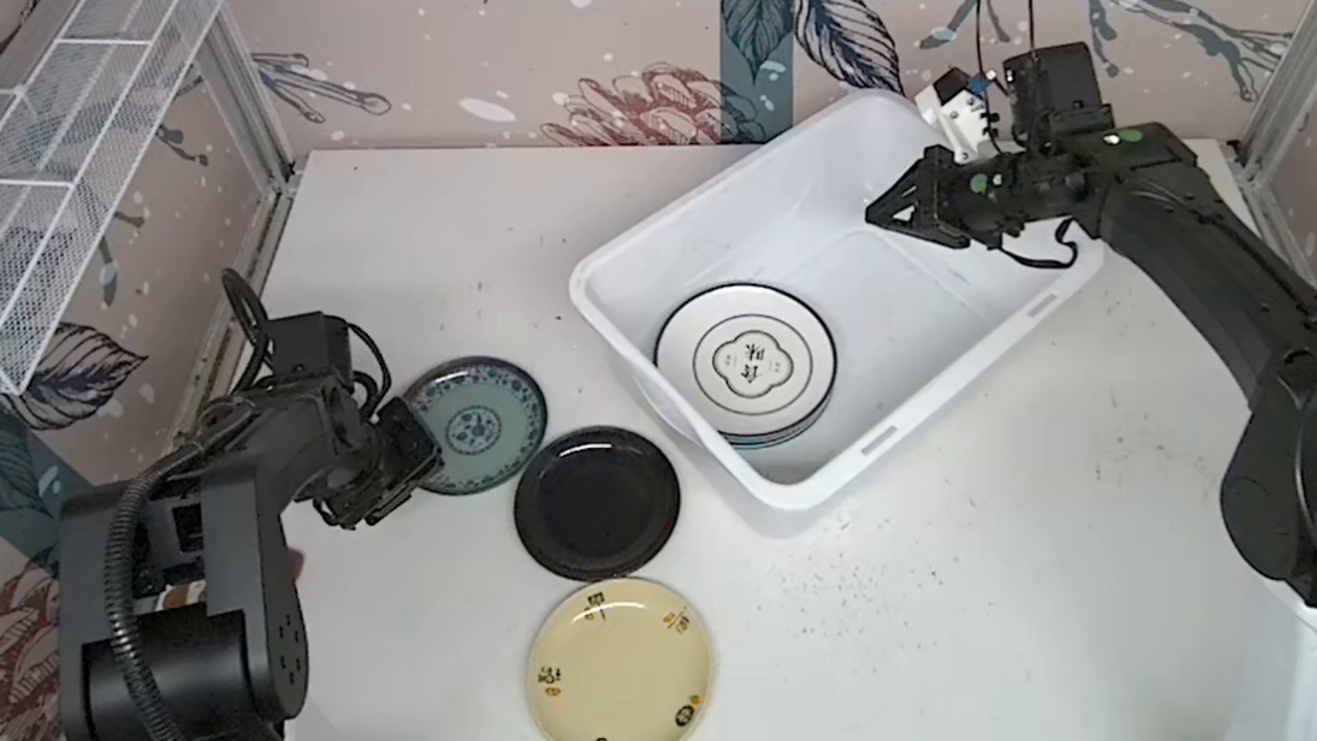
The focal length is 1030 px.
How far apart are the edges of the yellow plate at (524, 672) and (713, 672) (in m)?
0.15
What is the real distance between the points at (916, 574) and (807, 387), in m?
0.20
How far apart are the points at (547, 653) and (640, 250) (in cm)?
36.0
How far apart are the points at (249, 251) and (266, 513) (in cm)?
79.7
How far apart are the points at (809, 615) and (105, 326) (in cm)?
69.7
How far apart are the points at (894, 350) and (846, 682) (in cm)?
33.5
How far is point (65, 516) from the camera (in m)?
0.49
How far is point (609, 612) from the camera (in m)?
0.88
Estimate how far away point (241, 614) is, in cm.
47.5
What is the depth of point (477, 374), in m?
1.04
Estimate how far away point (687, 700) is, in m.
0.83
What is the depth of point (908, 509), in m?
0.95
